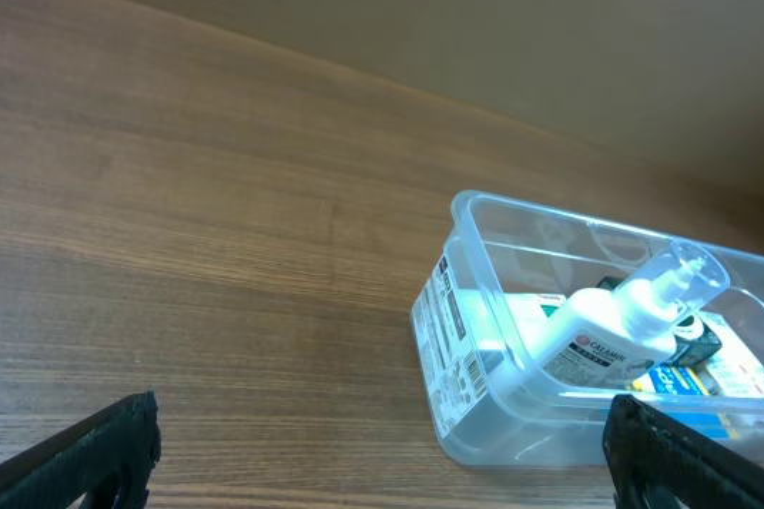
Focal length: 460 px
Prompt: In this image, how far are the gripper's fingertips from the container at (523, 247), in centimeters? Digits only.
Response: 23.0

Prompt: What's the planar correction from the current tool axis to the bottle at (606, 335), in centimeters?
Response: right 10.8, then down 6.3

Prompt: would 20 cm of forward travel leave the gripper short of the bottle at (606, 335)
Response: no

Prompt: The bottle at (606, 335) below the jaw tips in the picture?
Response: no

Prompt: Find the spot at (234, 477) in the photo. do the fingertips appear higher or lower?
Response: higher

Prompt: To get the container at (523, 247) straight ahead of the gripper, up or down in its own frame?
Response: down

